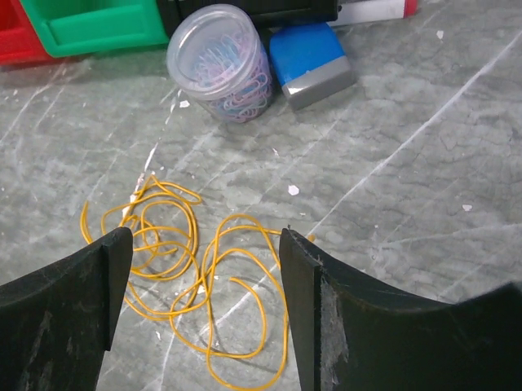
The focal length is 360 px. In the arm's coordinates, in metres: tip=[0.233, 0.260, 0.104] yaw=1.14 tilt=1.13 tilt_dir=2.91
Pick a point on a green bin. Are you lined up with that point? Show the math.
Green bin: pixel (81, 26)
Going straight down, the gripper lands at: (266, 250)
Error right in the picture ≈ -0.132 m
Error up in the picture ≈ 0.178 m
Picture right, in the arm's axes = (cos(yaw), sin(yaw)) = (cos(1.14), sin(1.14)) = (0.418, 0.909)
Picture up, in the arm's axes = (-sin(yaw), cos(yaw)) = (-0.909, 0.418)
Move = error right × picture right + error up × picture up = -0.132 × (0.418, 0.909) + 0.178 × (-0.909, 0.418) = (-0.217, -0.046) m
New position = tip + move = (0.233, 0.260) + (-0.217, -0.046) = (0.016, 0.214) m
Length of the move = √((-0.217)² + (-0.046)²) = 0.222 m
Lined up (within 0.02 m)? 0.222 ≥ 0.02, so no
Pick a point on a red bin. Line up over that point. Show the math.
Red bin: pixel (9, 41)
Going straight down, the gripper lands at: (266, 250)
Error right in the picture ≈ -0.219 m
Error up in the picture ≈ 0.190 m
Picture right, in the arm's axes = (cos(yaw), sin(yaw)) = (cos(1.14), sin(1.14)) = (0.418, 0.909)
Picture up, in the arm's axes = (-sin(yaw), cos(yaw)) = (-0.909, 0.418)
Move = error right × picture right + error up × picture up = -0.219 × (0.418, 0.909) + 0.190 × (-0.909, 0.418) = (-0.264, -0.120) m
New position = tip + move = (0.233, 0.260) + (-0.264, -0.120) = (-0.031, 0.140) m
Length of the move = √((-0.264)² + (-0.120)²) = 0.290 m
Lined up already (within 0.02 m)? 0.290 ≥ 0.02, so no
